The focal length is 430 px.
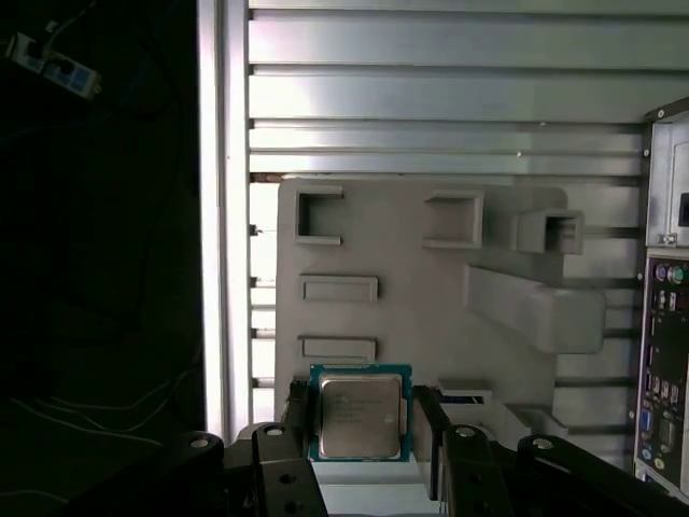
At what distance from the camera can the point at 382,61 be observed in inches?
12.43

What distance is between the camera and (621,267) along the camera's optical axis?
329 mm

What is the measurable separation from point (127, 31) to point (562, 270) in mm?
1238

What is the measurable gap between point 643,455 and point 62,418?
54.46 inches

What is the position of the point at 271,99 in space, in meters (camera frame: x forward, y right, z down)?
(0.318, -0.053, -0.125)

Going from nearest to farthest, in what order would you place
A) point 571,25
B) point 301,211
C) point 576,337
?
point 576,337 → point 301,211 → point 571,25

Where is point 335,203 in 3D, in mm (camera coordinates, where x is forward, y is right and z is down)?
(318, -5, -47)

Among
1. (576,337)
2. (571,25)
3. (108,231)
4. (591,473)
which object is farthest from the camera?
(108,231)

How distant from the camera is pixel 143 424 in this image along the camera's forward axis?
1.20 metres

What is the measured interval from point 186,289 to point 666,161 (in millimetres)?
1095

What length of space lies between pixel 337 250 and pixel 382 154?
0.08m

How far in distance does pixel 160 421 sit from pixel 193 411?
0.10 m

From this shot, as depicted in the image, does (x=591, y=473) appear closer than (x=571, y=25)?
Yes

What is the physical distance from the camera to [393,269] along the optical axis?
0.32 meters

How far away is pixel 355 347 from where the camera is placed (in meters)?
0.32

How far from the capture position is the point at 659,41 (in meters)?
0.31

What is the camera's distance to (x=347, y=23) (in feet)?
1.03

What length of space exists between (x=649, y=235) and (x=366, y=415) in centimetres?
28.8

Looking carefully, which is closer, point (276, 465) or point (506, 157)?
point (276, 465)

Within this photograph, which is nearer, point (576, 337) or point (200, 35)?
point (576, 337)

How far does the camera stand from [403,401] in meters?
0.15

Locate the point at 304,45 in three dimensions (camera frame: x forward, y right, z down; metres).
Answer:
(0.315, -0.028, -0.164)

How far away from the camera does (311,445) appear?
0.16 m
